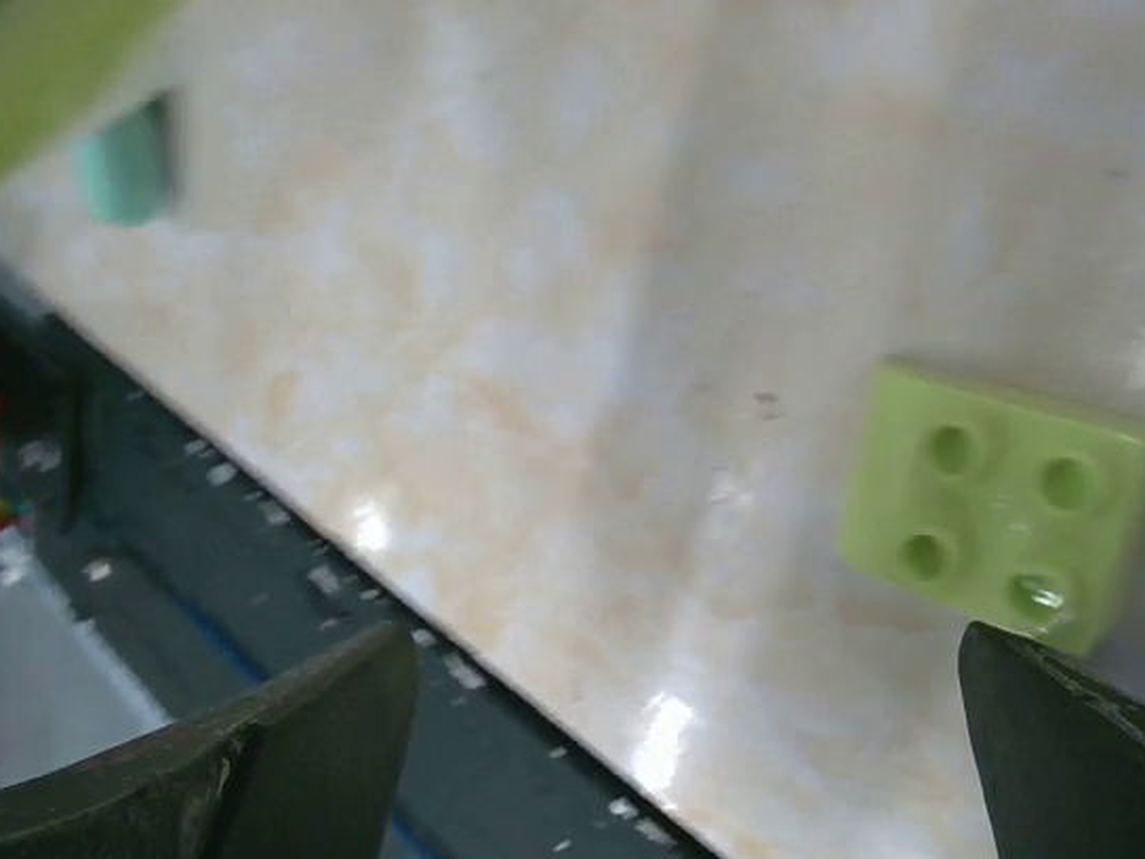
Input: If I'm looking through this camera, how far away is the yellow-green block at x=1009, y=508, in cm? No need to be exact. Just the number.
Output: 13
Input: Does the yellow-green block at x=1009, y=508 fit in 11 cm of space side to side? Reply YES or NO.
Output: YES
